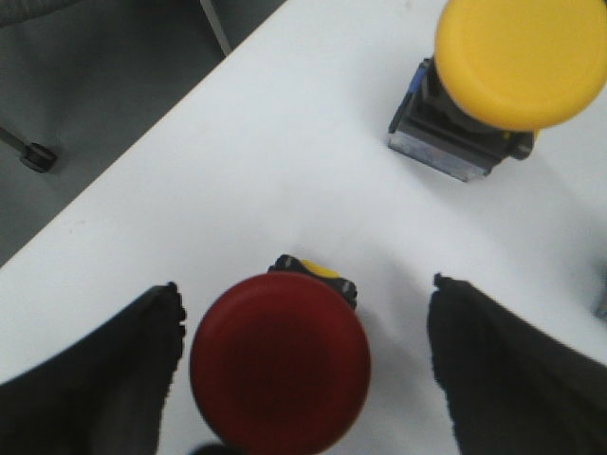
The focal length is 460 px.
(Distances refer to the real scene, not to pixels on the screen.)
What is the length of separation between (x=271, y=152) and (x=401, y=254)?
0.062 meters

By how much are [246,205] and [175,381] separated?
69 millimetres

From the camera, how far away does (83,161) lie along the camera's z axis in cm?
94.9

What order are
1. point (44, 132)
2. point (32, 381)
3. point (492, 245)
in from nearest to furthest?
point (32, 381)
point (492, 245)
point (44, 132)

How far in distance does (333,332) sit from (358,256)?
0.078 metres

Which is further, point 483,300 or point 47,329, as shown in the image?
point 47,329

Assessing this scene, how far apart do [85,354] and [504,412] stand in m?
0.074

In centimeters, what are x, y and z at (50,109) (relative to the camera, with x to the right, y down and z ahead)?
(-52.1, -19.9, 96.4)

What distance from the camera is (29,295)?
0.177 metres

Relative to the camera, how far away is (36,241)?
0.179 metres

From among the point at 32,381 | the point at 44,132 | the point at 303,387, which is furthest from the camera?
the point at 44,132

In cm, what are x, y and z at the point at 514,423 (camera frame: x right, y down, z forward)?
(3.6, 3.7, 8.0)

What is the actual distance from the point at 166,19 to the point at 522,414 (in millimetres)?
1045

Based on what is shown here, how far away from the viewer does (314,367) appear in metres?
0.096

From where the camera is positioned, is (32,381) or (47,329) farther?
(47,329)

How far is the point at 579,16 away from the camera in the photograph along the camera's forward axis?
0.100 meters

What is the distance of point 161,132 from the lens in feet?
0.594

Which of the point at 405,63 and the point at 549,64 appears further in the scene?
the point at 405,63

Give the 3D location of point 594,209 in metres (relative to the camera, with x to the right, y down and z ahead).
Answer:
(0.105, 0.001, 0.169)

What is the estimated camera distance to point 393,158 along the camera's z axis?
0.576ft

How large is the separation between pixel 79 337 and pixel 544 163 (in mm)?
184

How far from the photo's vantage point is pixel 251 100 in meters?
0.181

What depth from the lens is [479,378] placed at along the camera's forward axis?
0.093 m
